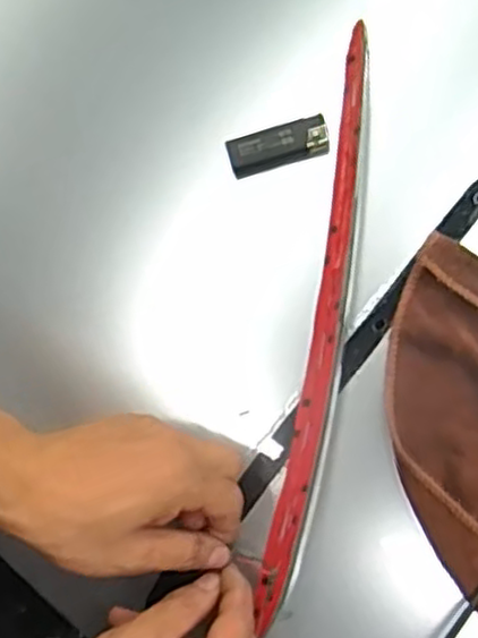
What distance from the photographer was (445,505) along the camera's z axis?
0.449 metres

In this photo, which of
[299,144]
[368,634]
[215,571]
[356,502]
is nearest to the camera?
[215,571]

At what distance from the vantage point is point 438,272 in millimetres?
478

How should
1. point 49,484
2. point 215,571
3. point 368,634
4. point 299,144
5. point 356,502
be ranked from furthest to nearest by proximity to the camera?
point 356,502, point 368,634, point 299,144, point 215,571, point 49,484

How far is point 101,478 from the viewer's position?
404 mm

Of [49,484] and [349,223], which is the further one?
[349,223]

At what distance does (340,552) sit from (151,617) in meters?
0.541

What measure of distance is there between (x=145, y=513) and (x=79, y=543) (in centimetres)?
3.6

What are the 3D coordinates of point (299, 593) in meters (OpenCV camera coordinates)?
(0.072, 0.325, 0.916)

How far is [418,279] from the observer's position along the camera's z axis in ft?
1.599

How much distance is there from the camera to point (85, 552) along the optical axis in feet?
1.320

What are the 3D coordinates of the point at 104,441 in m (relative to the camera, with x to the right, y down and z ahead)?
(-0.072, 0.066, 0.424)

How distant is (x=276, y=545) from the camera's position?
0.461 metres

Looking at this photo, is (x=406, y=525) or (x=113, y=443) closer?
(x=113, y=443)

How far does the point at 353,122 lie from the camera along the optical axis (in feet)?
1.652

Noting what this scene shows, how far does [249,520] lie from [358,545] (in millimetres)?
477

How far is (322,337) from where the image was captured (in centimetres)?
48.9

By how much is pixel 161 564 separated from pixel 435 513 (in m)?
0.161

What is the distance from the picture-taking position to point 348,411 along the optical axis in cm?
98.4

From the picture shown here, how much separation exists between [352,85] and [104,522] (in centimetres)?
30.9

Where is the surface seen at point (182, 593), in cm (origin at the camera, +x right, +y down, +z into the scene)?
(-3.2, 15.7, 44.5)

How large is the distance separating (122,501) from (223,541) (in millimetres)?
83

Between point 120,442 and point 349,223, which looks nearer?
point 120,442
